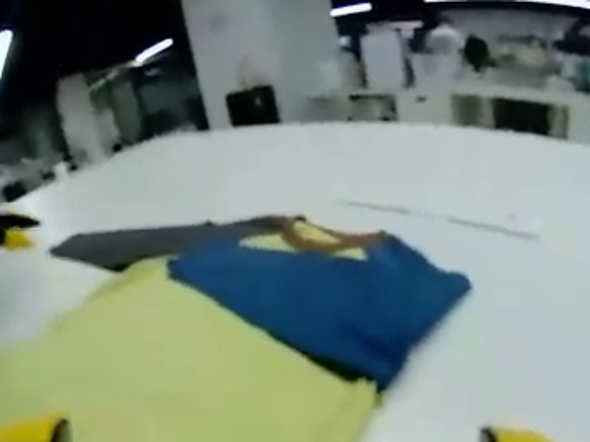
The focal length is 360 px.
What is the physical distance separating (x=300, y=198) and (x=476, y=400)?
1.399 ft

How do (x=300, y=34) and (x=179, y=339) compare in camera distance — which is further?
(x=300, y=34)

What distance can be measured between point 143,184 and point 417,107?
1.921 m

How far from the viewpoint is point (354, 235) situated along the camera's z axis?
16.15 inches

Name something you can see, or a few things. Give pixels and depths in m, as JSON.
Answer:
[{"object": "blue sleeve", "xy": [329, 298], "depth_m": 0.304}]

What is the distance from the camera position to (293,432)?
0.191 meters

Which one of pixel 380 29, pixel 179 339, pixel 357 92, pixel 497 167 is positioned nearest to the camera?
pixel 179 339

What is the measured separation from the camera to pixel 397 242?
0.377 m

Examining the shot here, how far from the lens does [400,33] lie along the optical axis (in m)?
2.288

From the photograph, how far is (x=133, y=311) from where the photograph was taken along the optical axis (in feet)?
1.116

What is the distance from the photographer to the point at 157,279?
15.55 inches

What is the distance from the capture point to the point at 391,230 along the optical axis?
0.423 meters

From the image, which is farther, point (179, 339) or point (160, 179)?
point (160, 179)

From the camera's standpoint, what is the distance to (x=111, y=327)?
31.9 cm

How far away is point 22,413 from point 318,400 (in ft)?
0.853

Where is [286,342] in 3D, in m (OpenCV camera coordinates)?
(-0.006, 0.095, 0.268)

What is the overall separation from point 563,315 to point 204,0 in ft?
11.282

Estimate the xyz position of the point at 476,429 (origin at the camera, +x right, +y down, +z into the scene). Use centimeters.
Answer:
(11.4, 12.2, 17.0)
